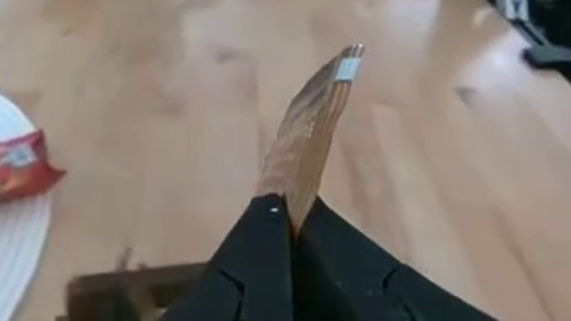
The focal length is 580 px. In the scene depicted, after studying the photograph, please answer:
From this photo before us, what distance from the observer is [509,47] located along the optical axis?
1.598 feet

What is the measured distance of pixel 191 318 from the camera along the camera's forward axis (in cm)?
6.3

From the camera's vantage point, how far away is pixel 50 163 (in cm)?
30.2

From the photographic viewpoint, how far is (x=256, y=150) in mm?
332

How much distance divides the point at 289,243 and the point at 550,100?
38.1cm

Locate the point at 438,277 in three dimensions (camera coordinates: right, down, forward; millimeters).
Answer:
(66, 51, 269)

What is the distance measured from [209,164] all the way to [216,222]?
0.045m

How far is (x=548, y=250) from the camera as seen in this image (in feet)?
0.958

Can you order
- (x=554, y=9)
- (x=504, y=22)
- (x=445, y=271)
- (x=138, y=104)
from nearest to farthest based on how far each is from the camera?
(x=445, y=271)
(x=138, y=104)
(x=504, y=22)
(x=554, y=9)

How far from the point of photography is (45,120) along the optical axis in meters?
0.335

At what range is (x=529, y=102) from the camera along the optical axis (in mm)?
412

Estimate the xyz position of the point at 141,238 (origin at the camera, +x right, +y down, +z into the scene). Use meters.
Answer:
(-0.067, 0.036, 0.266)

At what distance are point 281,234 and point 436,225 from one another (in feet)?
0.735

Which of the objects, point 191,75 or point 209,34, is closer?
point 191,75

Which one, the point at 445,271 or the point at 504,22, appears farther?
the point at 504,22

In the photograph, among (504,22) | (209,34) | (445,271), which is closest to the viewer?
(445,271)

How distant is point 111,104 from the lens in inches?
13.99

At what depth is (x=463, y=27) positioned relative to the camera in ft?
1.677

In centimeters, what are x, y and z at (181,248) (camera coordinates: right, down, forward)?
(-4.8, 4.0, 26.4)

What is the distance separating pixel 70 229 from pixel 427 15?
385mm

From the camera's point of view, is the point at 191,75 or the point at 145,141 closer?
the point at 145,141

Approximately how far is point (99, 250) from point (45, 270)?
0.024m

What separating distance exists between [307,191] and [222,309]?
0.040m
